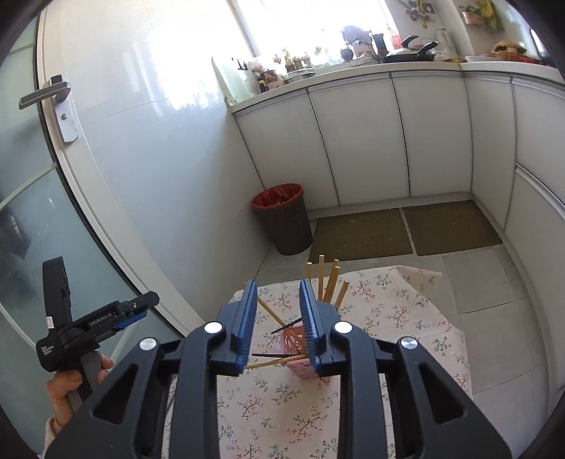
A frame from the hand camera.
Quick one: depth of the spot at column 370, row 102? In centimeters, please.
Approximately 78.3cm.
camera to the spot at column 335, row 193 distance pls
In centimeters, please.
Depth: 113.0cm.
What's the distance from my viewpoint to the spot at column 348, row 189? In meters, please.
I'd estimate 1.094m.
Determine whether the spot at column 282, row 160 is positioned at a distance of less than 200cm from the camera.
Yep
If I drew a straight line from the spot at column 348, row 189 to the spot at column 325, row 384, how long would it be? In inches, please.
Roughly 37.9in.
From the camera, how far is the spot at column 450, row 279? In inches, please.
I'd say 24.8in.
